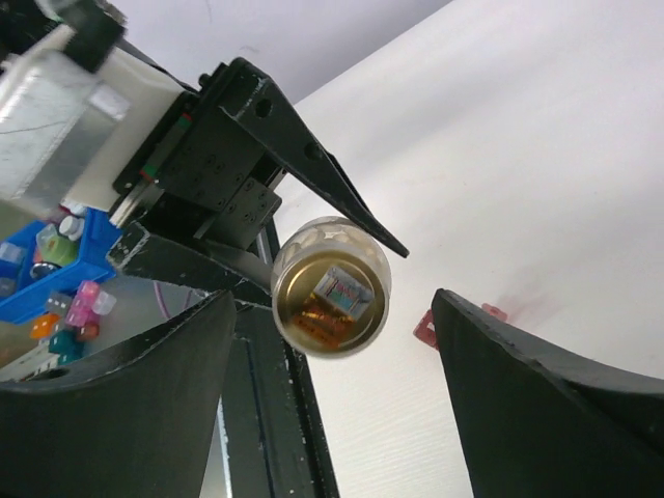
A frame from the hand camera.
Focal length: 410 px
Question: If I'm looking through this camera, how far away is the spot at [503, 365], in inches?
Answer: 3.3 in

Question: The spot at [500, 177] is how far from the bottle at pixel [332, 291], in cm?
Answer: 45.7 cm

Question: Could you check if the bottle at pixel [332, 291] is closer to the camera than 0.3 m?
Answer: yes

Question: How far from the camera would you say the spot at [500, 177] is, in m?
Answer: 0.527 m

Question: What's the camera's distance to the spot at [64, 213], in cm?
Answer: 84.7 cm

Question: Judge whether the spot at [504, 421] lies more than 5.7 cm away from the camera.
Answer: yes

